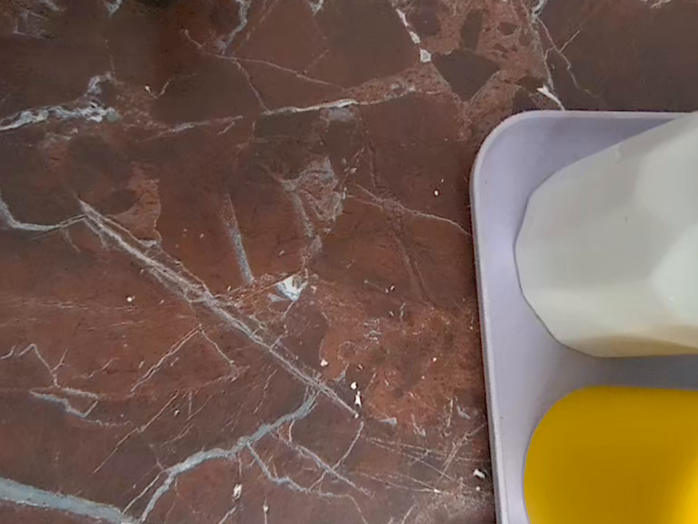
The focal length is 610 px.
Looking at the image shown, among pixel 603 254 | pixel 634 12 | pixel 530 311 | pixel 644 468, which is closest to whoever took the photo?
pixel 644 468

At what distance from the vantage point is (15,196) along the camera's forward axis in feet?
0.81

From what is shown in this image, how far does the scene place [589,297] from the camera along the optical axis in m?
0.23

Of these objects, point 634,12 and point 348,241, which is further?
point 634,12

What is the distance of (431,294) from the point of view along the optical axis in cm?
27.3

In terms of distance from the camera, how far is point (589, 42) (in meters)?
0.30

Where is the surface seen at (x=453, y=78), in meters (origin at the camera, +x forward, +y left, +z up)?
(0.288, -0.050, 0.082)

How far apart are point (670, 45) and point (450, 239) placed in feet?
0.52

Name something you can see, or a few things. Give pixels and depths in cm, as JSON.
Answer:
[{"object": "white mug", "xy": [666, 246], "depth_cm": 19.2}, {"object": "marble table", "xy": [43, 267], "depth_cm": 24.4}]

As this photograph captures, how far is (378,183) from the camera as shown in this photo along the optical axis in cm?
27.5

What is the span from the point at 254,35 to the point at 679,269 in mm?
193

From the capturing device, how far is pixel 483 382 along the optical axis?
27.2 centimetres

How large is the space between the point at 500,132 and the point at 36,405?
0.717 feet

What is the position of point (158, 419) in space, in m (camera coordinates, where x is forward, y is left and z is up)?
(0.245, 0.076, -0.058)

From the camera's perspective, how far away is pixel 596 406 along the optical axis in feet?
0.78

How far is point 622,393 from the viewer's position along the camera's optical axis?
0.783 feet

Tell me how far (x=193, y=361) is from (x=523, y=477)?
14.7 centimetres

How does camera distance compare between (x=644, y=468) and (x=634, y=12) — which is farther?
(x=634, y=12)
